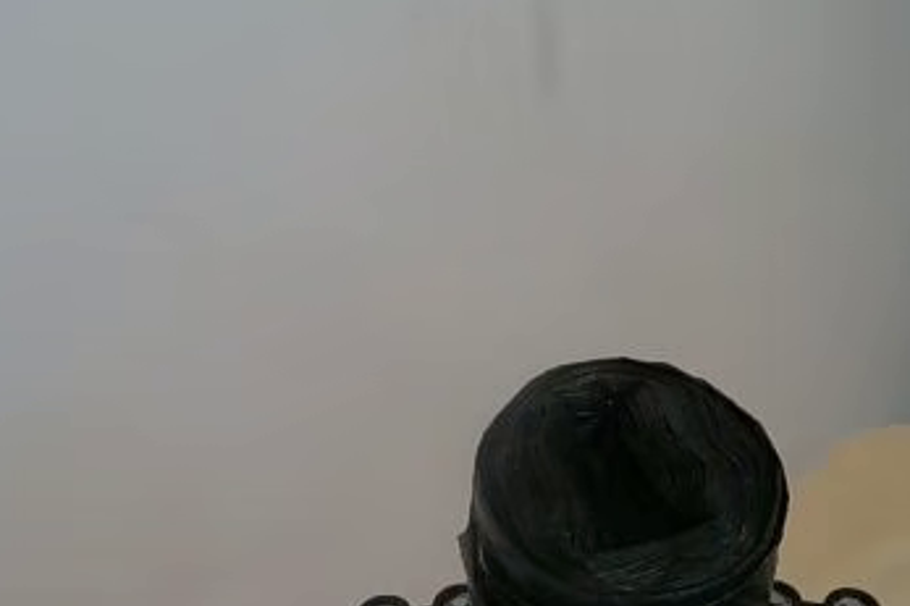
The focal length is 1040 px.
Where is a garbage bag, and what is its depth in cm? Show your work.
Pixel: (625, 486)
Edges: (467, 526), (772, 575)
Size in the image = √((772 − 467)² + (575 − 526)²) = 309 px
Physical size ≈ 4.2 cm
Depth = focal length × physical size / size in the image = 1040 × 4.2 / 309 = 14.1 cm
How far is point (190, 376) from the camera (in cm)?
36.7
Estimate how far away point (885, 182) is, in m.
0.698
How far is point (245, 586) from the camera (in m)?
0.404
